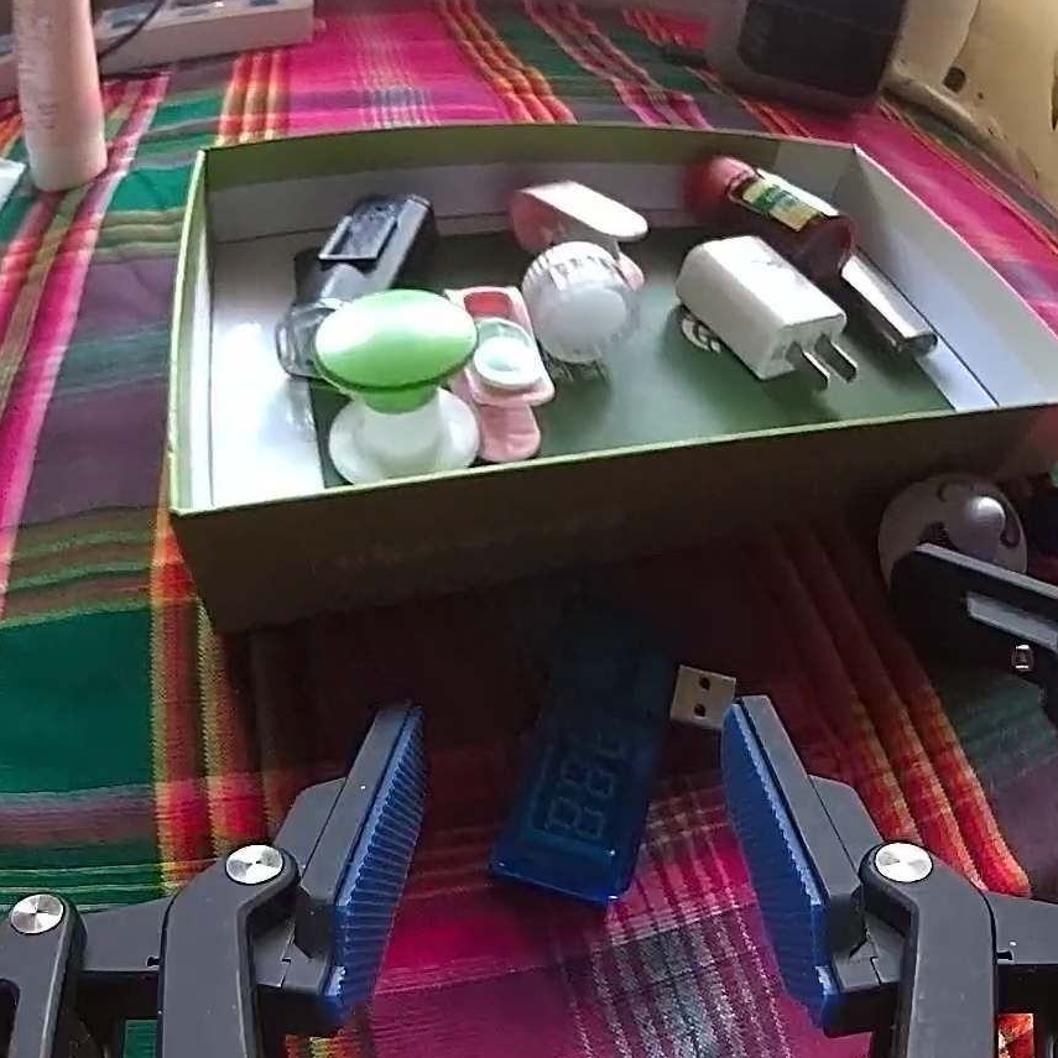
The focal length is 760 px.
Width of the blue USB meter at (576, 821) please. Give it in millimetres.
My estimate is 22 millimetres.
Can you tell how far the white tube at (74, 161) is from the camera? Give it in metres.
It's roughly 0.225 metres from the lens.
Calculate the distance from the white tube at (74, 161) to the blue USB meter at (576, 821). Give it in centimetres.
29.0 centimetres or so.
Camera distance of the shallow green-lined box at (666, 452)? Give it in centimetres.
That's 13.2 centimetres.
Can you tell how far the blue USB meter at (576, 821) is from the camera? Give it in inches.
The camera is 4.5 inches from the blue USB meter at (576, 821).
